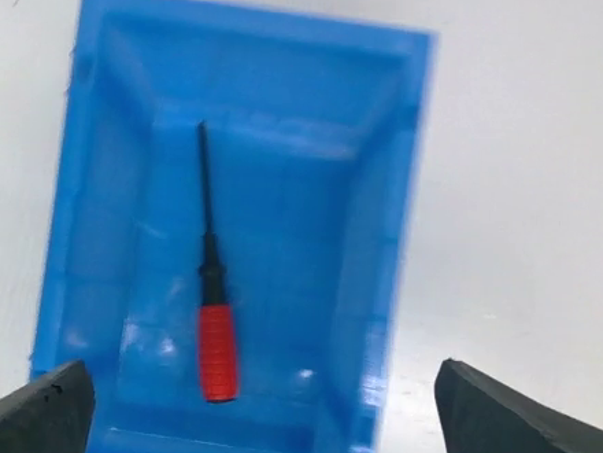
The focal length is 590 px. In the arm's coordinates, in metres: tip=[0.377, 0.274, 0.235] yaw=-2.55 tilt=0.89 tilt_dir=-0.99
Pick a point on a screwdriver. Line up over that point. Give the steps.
Screwdriver: pixel (217, 326)
Spot straight below the gripper: (266, 336)
Offset right in the image ≈ -0.028 m
Offset up in the image ≈ 0.007 m
Image right, in the arm's axes = (cos(yaw), sin(yaw)) = (cos(-2.55), sin(-2.55)) = (-0.830, -0.558)
Image up, in the arm's axes = (-sin(yaw), cos(yaw)) = (0.558, -0.830)
Move = offset right * image right + offset up * image up = -0.028 * (-0.830, -0.558) + 0.007 * (0.558, -0.830) = (0.027, 0.010) m
New position = tip + move = (0.377, 0.274) + (0.027, 0.010) = (0.404, 0.284) m
Distance to move = sqrt(0.027^2 + 0.010^2) = 0.029 m
Lined up already (within 0.02 m)? 0.029 >= 0.02, so no
